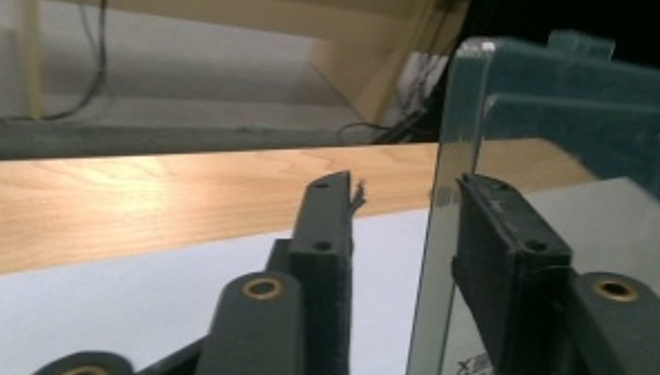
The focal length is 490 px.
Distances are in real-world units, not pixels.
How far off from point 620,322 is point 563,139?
0.110 meters

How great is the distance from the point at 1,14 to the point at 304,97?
43.32 inches

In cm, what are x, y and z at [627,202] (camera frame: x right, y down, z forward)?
(12.2, 0.6, 19.2)

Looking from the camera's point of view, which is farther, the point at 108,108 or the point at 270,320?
the point at 108,108

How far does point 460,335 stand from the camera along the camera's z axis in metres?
0.133

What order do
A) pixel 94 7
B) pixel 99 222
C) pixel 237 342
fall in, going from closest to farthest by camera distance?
1. pixel 237 342
2. pixel 99 222
3. pixel 94 7

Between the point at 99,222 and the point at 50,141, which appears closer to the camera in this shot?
the point at 99,222

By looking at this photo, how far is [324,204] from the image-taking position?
9.7 centimetres

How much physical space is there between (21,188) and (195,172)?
0.316 ft

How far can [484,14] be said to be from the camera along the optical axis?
135.9 cm

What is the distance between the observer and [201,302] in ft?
0.718

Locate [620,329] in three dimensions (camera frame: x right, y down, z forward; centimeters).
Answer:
(3.8, 1.8, 6.0)

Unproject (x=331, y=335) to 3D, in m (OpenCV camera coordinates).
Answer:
(0.000, 0.025, 0.081)

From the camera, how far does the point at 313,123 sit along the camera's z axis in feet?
6.128

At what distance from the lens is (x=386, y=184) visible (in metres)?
0.389

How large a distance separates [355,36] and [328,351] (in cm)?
165.1

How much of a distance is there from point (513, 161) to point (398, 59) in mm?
1731

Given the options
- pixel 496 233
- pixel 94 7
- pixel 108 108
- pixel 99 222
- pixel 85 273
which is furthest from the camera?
pixel 108 108

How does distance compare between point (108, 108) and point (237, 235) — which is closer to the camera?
point (237, 235)

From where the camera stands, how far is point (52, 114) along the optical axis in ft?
4.699

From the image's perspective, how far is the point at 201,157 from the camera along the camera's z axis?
1.114ft

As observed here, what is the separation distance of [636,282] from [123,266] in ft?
0.680

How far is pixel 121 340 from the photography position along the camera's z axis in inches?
7.60
